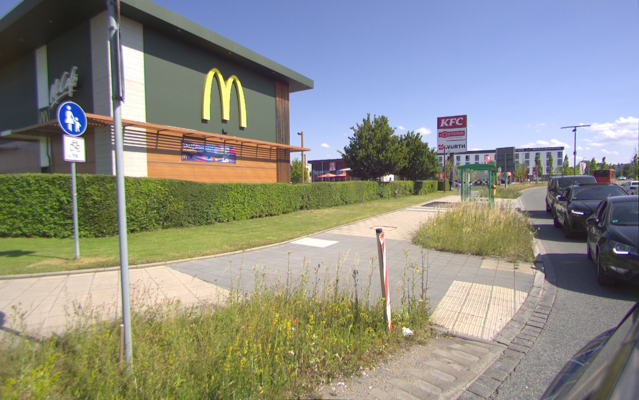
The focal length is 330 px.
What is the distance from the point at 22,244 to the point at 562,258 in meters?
12.8

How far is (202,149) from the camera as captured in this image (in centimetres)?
1863

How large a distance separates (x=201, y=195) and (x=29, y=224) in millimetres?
4599

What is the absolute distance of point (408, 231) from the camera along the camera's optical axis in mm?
10570

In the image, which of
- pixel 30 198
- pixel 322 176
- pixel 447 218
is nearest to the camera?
pixel 30 198

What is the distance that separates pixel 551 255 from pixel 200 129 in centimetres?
1684

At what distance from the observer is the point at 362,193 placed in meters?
22.6

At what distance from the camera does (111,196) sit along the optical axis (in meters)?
9.35

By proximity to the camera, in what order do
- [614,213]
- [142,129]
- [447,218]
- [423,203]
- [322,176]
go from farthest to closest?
[322,176], [423,203], [142,129], [447,218], [614,213]

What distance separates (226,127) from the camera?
20.1m

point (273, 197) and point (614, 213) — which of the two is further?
point (273, 197)

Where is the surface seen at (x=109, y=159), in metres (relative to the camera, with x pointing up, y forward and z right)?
(1.56, 14.69, -9.13)

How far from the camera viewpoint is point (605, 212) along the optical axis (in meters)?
6.57

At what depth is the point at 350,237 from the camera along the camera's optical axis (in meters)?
9.71

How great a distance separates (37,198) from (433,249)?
10409 mm

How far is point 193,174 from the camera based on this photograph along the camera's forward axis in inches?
715

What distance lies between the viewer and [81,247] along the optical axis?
7830mm

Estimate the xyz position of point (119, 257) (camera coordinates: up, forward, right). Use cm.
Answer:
(-117, 657, -390)

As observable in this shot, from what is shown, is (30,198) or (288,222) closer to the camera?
(30,198)

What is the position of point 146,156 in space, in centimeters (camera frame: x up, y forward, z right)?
(185, 1593, -811)

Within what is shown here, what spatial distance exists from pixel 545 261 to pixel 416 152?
2792cm

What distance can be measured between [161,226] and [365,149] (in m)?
18.3

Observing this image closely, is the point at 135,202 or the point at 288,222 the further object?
the point at 288,222
